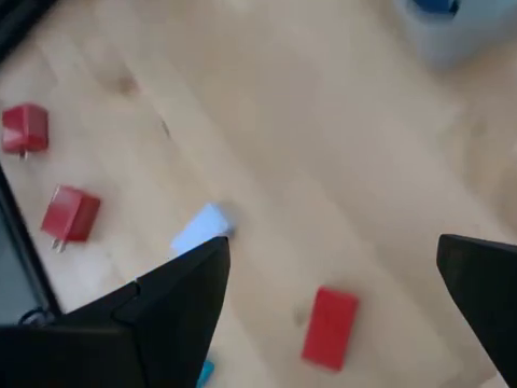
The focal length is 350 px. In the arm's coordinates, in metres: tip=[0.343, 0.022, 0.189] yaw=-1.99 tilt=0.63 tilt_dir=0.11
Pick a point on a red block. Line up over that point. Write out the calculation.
Red block: pixel (334, 310)
Spot straight below the gripper: (400, 254)
Error right in the picture ≈ -0.054 m
Error up in the picture ≈ -0.046 m
Picture right, in the arm's axes = (cos(yaw), sin(yaw)) = (cos(-1.99), sin(-1.99)) = (-0.407, -0.913)
Picture up, in the arm's axes = (-sin(yaw), cos(yaw)) = (0.913, -0.407)
Move = error right × picture right + error up × picture up = -0.054 × (-0.407, -0.913) + (-0.046) × (0.913, -0.407) = (-0.020, 0.068) m
Target = tip + move = (0.343, 0.022) + (-0.020, 0.068) = (0.323, 0.090) m
Distance to move = √((-0.020)² + 0.068²) = 0.071 m
Lined up before the move (within 0.02 m)? 0.071 ≥ 0.02, so no
